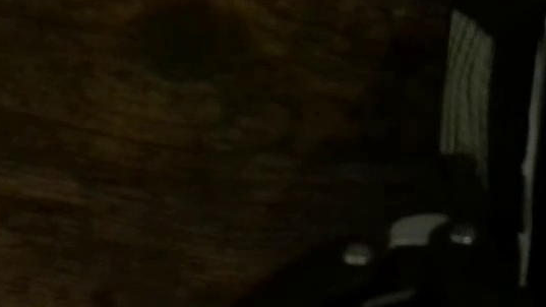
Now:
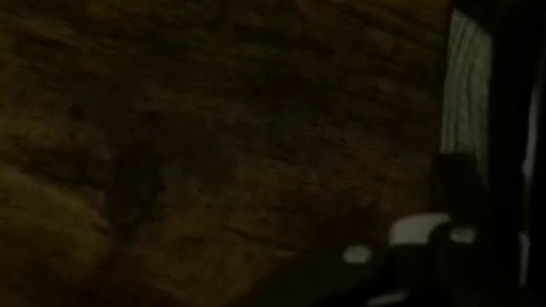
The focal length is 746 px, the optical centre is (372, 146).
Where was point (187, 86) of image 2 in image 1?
[258, 240]
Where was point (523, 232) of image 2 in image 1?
on the gripper
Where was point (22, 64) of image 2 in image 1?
[13, 241]
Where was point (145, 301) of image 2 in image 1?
out of view
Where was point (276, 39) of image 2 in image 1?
[382, 151]
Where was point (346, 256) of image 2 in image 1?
on the gripper
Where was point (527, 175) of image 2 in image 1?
on the gripper
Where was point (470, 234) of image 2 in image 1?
on the gripper
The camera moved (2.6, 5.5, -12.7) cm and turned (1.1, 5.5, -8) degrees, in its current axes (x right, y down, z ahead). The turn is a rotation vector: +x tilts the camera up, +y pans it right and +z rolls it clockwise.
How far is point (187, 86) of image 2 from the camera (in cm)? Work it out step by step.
In image 1: (258, 240)
Lens distortion: small
With the camera's turn undone = (258, 240) rotated by (-1.1, -5.5, 8) degrees = (170, 234)
Disparity in y = 234 - 86 = 148 px
Pixels from centre = 234 - 146 = 88 px
Depth = (focal length * move down - pixels from centre * move ahead) / disparity = (746 * 5.5 - 88 * (-12.7)) / 148 = (4103 - (-1117.6)) / 148 = 5220.6 / 148 = 35.3 cm
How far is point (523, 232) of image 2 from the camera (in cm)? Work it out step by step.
In image 1: it moves with the camera, so can't triangulate
Depth: about 13.3 cm
